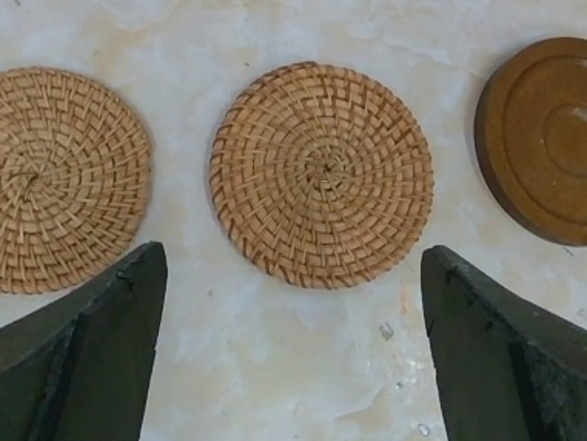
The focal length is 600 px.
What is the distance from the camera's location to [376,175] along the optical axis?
28.6 centimetres

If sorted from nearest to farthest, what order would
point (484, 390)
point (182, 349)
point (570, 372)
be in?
point (570, 372) → point (484, 390) → point (182, 349)

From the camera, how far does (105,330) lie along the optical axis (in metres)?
0.105

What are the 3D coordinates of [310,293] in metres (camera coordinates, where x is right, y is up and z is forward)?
(0.008, -0.033, 0.278)

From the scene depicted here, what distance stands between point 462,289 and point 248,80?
19.6 cm

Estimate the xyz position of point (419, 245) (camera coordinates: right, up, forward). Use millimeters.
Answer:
(61, -12, 292)

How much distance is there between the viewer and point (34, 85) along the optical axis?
262mm

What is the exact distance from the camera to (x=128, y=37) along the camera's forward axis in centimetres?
27.7

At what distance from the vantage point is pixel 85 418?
0.317 ft

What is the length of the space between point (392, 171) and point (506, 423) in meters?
0.203

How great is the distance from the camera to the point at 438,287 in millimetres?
133

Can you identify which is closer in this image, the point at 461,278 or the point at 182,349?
the point at 461,278

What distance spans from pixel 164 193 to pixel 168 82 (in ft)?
0.173

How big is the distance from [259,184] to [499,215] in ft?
0.402

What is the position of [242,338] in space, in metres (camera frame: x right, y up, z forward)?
(-0.023, -0.052, 0.270)

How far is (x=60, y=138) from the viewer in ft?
0.855

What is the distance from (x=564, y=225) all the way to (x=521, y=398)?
0.773ft

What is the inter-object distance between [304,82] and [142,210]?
3.81 inches

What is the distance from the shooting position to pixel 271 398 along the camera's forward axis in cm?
26.9

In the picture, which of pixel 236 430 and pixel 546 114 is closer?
pixel 236 430

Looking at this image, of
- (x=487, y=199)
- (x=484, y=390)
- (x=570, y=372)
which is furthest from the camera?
(x=487, y=199)

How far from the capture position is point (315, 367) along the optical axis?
27.4 centimetres

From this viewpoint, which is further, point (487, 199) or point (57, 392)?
point (487, 199)
